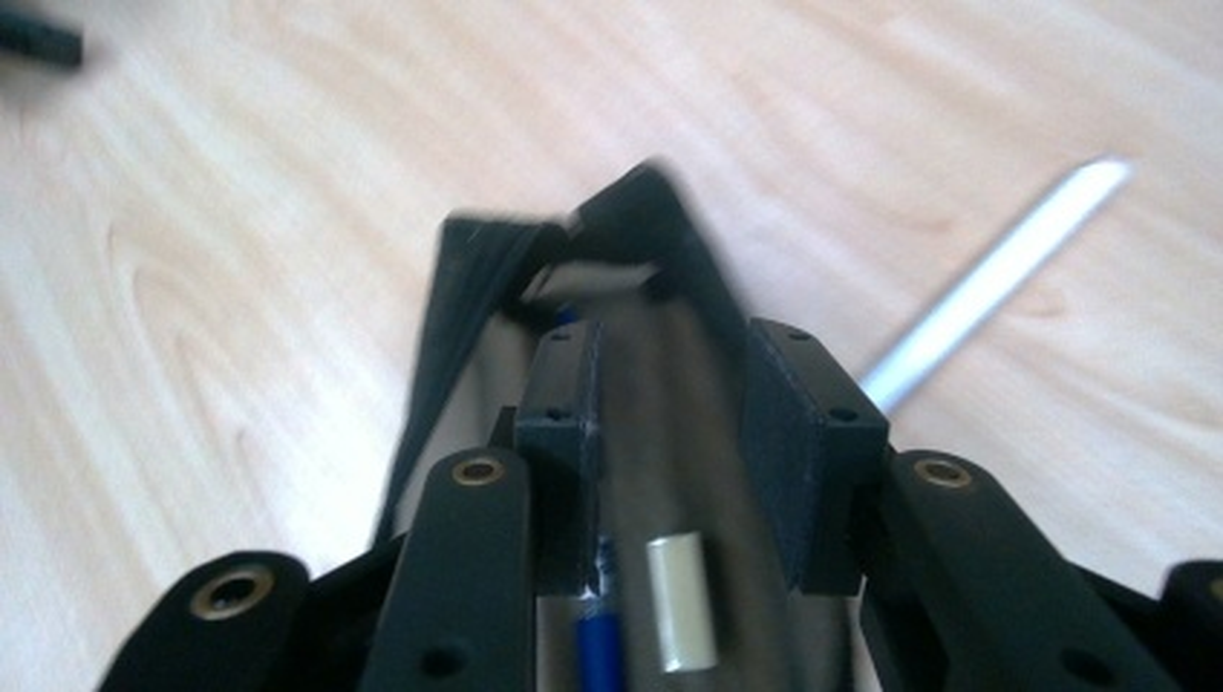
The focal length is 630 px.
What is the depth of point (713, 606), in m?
0.17
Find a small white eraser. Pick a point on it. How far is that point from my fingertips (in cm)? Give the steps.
Where the fingertips would meet: pixel (660, 382), depth ~ 11.2 cm
Small white eraser: pixel (676, 555), depth ~ 17.8 cm
Forward = object depth - fingertip depth = 17.8 - 11.2 = 6.6 cm
Right of the fingertips ~ 1.0 cm
Down from the fingertips ~ 5.3 cm
Straight-line distance = sqrt(forward**2 + right**2 + down**2) = sqrt(6.6**2 + 1.0**2 + 5.3**2) = 8.5 cm
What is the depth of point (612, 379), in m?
0.20
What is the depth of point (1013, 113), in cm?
22.2
